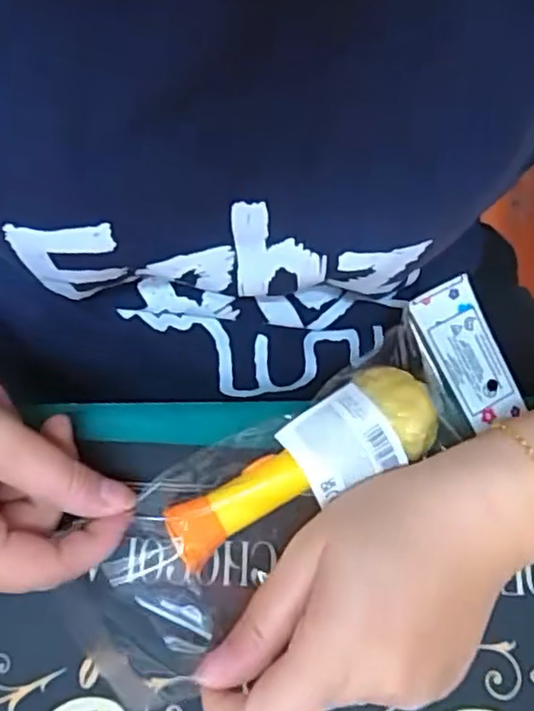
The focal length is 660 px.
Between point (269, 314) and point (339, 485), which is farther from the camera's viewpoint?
point (269, 314)

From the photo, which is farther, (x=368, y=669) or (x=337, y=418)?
(x=337, y=418)

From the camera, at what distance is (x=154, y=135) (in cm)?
22.6

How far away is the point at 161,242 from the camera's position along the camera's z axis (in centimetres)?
25.2

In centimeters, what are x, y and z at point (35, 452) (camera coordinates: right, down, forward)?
(-8.6, 3.6, 24.4)

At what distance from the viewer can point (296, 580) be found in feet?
0.787

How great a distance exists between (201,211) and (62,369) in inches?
6.50

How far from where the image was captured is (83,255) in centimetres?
25.0

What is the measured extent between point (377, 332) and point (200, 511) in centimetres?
16.4

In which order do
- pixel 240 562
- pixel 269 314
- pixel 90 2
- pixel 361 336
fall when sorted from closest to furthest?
pixel 90 2 < pixel 240 562 < pixel 269 314 < pixel 361 336

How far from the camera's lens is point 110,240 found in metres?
0.245

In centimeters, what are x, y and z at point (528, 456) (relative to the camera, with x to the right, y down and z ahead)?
(9.7, 3.7, 24.8)

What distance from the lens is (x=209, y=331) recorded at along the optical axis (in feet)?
1.092

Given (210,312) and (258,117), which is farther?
(210,312)

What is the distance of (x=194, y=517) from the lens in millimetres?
257

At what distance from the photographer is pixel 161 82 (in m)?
0.215

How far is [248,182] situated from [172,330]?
109mm

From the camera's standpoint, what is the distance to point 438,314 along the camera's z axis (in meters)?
0.305

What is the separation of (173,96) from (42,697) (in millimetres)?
238

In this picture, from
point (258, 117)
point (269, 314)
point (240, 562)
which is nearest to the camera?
point (258, 117)

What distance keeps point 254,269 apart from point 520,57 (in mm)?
116

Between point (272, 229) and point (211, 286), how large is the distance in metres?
0.037

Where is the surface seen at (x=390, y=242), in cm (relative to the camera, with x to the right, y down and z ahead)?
(4.7, -4.3, 25.6)
